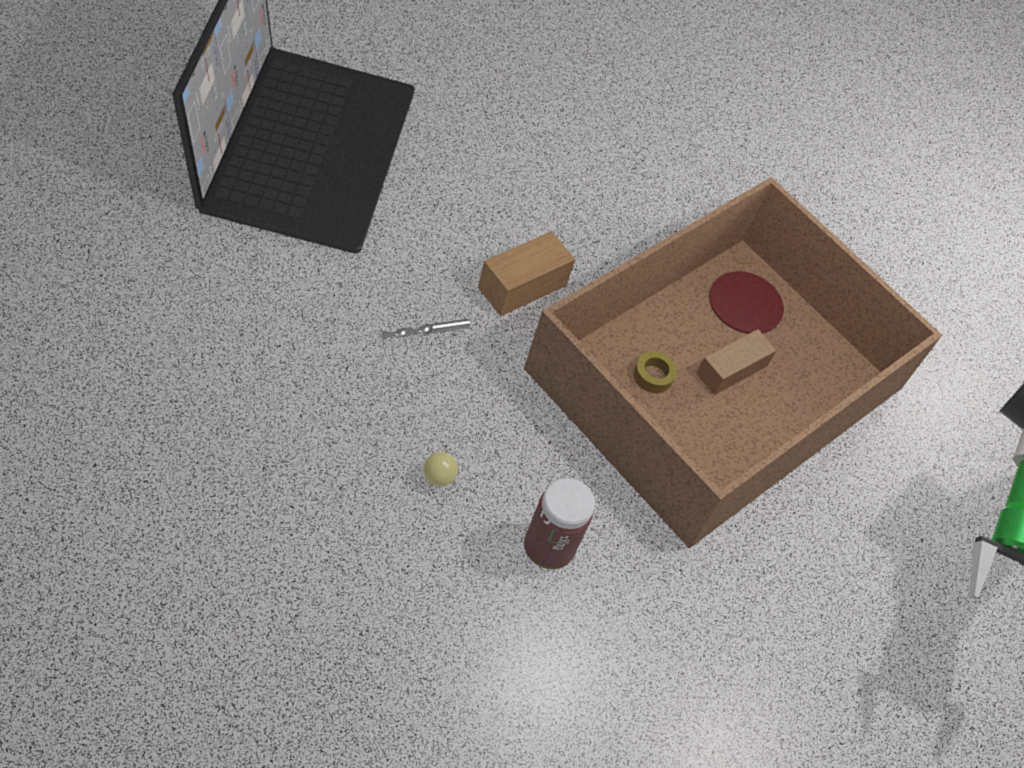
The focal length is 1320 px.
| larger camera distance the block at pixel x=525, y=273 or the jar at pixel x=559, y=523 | The block |
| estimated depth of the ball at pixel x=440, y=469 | 1.49 metres |
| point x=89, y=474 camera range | 1.45 metres |
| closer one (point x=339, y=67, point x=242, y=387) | Point x=242, y=387 |
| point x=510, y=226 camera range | 1.75 metres |
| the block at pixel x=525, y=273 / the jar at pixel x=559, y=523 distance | 0.38 metres |
